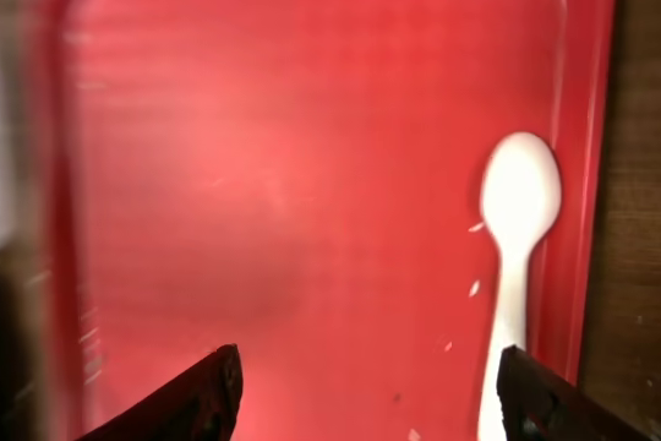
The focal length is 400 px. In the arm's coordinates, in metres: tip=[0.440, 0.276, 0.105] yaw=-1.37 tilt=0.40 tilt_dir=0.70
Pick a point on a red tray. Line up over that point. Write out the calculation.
Red tray: pixel (271, 134)
Spot straight below the gripper: (412, 273)
Error right in the image ≈ -0.075 m
Error up in the image ≈ 0.069 m
Image right, in the arm's axes = (cos(yaw), sin(yaw)) = (cos(-1.37), sin(-1.37)) = (0.199, -0.980)
Image up, in the arm's axes = (-sin(yaw), cos(yaw)) = (0.980, 0.199)
Move = error right * image right + error up * image up = -0.075 * (0.199, -0.980) + 0.069 * (0.980, 0.199) = (0.053, 0.087) m
Target = tip + move = (0.440, 0.276) + (0.053, 0.087) = (0.493, 0.363) m
Length of the move = sqrt(0.053^2 + 0.087^2) = 0.102 m
Lined up already (within 0.02 m)? 0.102 >= 0.02, so no
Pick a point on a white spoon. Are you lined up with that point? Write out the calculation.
White spoon: pixel (522, 185)
Spot straight below the gripper: (412, 273)
Error right in the image ≈ 0.049 m
Error up in the image ≈ 0.043 m
Image right, in the arm's axes = (cos(yaw), sin(yaw)) = (cos(-1.37), sin(-1.37)) = (0.199, -0.980)
Image up, in the arm's axes = (-sin(yaw), cos(yaw)) = (0.980, 0.199)
Move = error right * image right + error up * image up = 0.049 * (0.199, -0.980) + 0.043 * (0.980, 0.199) = (0.052, -0.039) m
Target = tip + move = (0.440, 0.276) + (0.052, -0.039) = (0.492, 0.237) m
Length of the move = sqrt(0.052^2 + (-0.039)^2) = 0.065 m
Lined up (within 0.02 m)? 0.065 >= 0.02, so no
